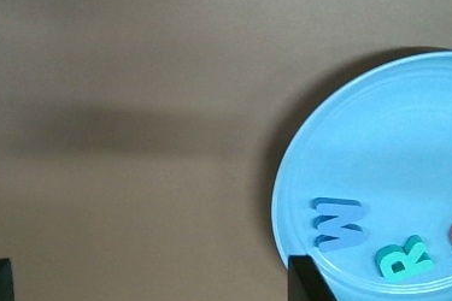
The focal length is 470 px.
Question: Identify whether the sky-blue round plate at (421, 116) is left or right of the gripper in the image. Reply in plain English.
Answer: From what I can see, right.

Question: how far is the sky-blue round plate at (421, 116) off the gripper line vertically in the hand cam
Reply in plain English.
Answer: Offset is 0.030 m up.

Question: What's the along-axis gap between the gripper tips and the sky-blue round plate at (421, 116)? Reply in plain English.
Answer: 0.132 m along the approach axis.

